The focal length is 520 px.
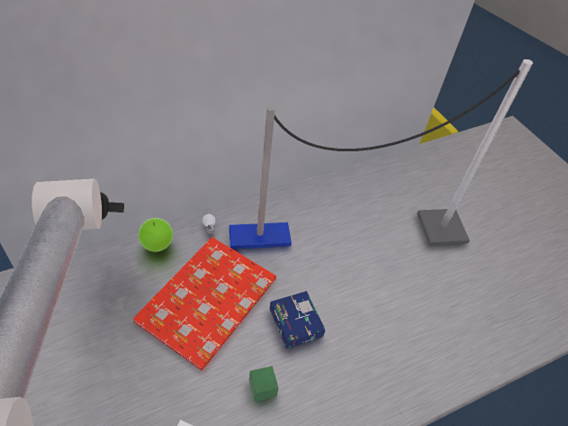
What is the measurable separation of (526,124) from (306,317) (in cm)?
217.8

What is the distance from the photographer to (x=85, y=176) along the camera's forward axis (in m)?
1.25

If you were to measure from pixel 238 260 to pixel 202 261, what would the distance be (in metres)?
0.07

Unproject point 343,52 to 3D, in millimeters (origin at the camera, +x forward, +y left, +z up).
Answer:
(1351, -152, 413)

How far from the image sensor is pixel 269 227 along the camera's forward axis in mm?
1081

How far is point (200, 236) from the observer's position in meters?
1.07

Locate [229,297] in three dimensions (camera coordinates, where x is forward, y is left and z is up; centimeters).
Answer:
(96.9, 10.2, -15.9)

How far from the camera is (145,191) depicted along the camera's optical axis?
54.53 inches

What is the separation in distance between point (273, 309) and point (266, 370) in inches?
4.90

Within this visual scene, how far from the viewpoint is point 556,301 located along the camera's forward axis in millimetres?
1046

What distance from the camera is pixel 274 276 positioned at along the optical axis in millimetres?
1008

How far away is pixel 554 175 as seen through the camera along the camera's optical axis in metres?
1.28

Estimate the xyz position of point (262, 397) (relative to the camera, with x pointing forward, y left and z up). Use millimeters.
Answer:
(853, 36, -303)

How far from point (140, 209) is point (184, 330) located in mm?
598

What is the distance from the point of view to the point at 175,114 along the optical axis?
4.084 ft

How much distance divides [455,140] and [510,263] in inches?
14.67

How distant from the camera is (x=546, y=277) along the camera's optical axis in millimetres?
1081

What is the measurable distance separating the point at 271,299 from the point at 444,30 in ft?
3.10
